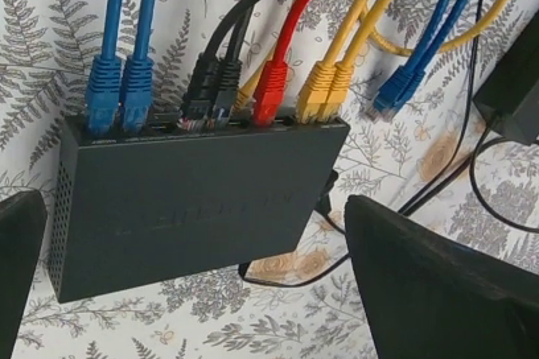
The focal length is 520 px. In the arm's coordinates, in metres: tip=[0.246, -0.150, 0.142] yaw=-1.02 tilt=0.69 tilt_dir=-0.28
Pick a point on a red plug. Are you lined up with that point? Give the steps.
Red plug: pixel (270, 94)
Where the gripper would land if lowered vertically: (77, 105)
Gap right in the image ≈ 0.096 m
Gap up in the image ≈ -0.010 m (as if seen from straight overhead; perspective puts the point's pixel above the landing spot)
Image right, in the arm's axes = (cos(yaw), sin(yaw)) = (cos(-1.02), sin(-1.02)) = (0.523, -0.852)
Image up, in the arm's axes = (-sin(yaw), cos(yaw)) = (0.852, 0.523)
Move = gap right * image right + gap up * image up = 0.096 * (0.523, -0.852) + (-0.010) * (0.852, 0.523) = (0.042, -0.087) m
Goal = tip + move = (0.246, -0.150) + (0.042, -0.087) = (0.288, -0.237) m
Distance to move = sqrt(0.042^2 + (-0.087)^2) = 0.097 m
Lined up (within 0.02 m)? 0.097 >= 0.02, so no
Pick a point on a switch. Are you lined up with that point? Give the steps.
Switch: pixel (189, 205)
Where the gripper would land if lowered vertically: (77, 105)
Gap right in the image ≈ 0.052 m
Gap up in the image ≈ -0.064 m
Image right, in the arm's axes = (cos(yaw), sin(yaw)) = (cos(-1.02), sin(-1.02)) = (0.523, -0.852)
Image up, in the arm's axes = (-sin(yaw), cos(yaw)) = (0.852, 0.523)
Move = gap right * image right + gap up * image up = 0.052 * (0.523, -0.852) + (-0.064) * (0.852, 0.523) = (-0.027, -0.078) m
Goal = tip + move = (0.246, -0.150) + (-0.027, -0.078) = (0.219, -0.228) m
Distance to move = sqrt((-0.027)^2 + (-0.078)^2) = 0.083 m
Lined up (within 0.02 m)? 0.083 >= 0.02, so no
